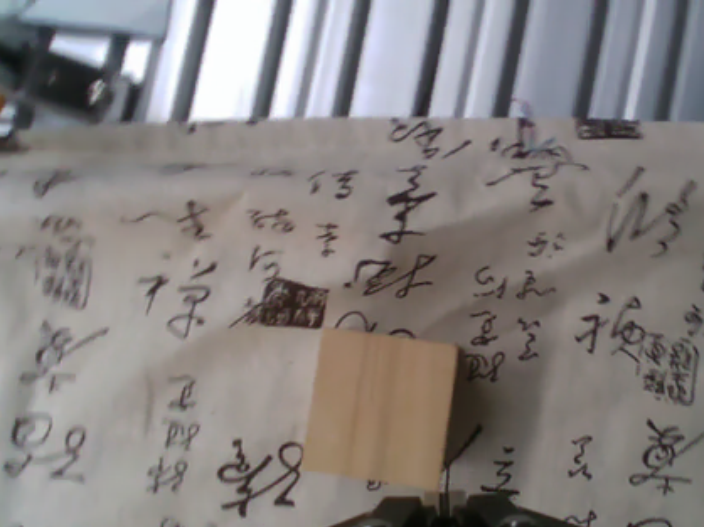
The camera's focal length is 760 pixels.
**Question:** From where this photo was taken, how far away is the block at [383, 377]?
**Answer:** Approximately 31.3cm.

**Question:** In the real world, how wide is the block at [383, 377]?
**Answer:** Best guess: 5.6cm.

